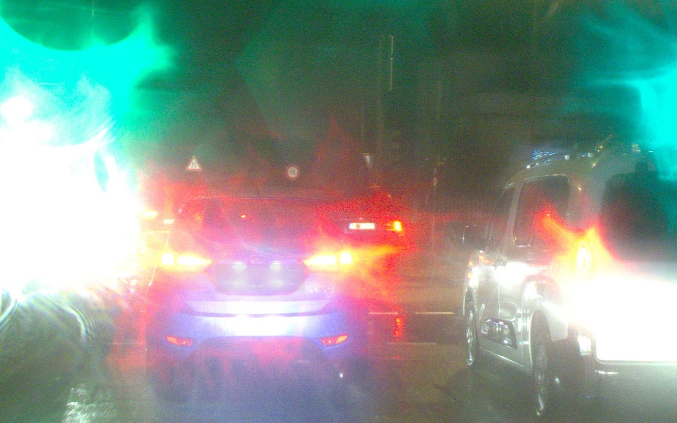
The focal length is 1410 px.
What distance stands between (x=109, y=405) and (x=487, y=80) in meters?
53.1

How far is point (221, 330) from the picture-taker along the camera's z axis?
1018 cm

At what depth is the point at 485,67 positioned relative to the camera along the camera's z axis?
204 feet

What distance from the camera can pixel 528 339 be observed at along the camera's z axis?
10.2m

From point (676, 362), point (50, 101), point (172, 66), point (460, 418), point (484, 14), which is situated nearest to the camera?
point (676, 362)

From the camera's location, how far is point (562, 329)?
8.32 meters

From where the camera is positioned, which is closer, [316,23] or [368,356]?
[368,356]

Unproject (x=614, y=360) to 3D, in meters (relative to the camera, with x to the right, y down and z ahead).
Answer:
(1.62, 0.87, 8.28)

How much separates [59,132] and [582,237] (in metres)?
11.8

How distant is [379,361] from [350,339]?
264 mm

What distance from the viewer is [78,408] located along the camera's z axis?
1012 centimetres

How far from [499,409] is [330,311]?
55.4 inches

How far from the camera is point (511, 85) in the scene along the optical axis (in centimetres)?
6239

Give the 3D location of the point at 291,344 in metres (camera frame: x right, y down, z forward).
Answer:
(-0.34, 0.95, 10.17)

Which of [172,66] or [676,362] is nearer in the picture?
[676,362]

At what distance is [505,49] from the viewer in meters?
61.7

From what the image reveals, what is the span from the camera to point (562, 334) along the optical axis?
8.29 metres

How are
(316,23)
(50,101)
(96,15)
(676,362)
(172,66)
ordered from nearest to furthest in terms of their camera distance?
1. (676,362)
2. (50,101)
3. (96,15)
4. (172,66)
5. (316,23)

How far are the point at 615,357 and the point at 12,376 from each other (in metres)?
4.82

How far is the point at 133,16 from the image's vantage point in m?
33.0

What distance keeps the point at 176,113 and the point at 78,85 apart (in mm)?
53058

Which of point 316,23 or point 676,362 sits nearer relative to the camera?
point 676,362

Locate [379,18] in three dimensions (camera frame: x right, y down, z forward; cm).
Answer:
(165, -777, 5735)
